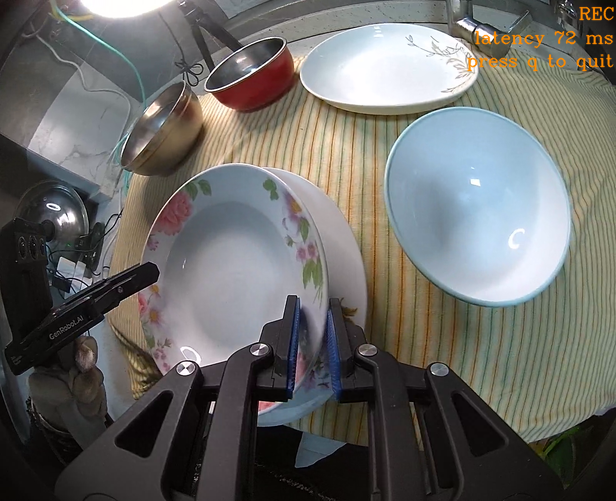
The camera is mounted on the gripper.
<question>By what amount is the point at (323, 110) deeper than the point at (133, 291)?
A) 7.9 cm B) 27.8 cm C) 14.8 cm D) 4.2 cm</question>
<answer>A) 7.9 cm</answer>
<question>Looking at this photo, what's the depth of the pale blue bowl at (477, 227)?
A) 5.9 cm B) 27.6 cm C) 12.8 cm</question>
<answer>C) 12.8 cm</answer>
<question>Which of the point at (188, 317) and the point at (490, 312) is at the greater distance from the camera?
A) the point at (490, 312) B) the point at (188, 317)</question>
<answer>B) the point at (188, 317)</answer>
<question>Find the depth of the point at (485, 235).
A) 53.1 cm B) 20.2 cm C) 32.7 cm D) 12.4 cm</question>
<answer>D) 12.4 cm</answer>
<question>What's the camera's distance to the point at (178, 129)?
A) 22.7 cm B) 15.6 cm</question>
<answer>A) 22.7 cm</answer>
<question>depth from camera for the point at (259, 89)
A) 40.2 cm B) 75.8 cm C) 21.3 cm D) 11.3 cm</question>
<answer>C) 21.3 cm</answer>
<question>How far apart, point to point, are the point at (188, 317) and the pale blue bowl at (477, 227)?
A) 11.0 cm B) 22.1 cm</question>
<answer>B) 22.1 cm</answer>
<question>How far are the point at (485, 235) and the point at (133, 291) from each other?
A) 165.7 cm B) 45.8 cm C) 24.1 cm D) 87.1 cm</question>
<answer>C) 24.1 cm</answer>
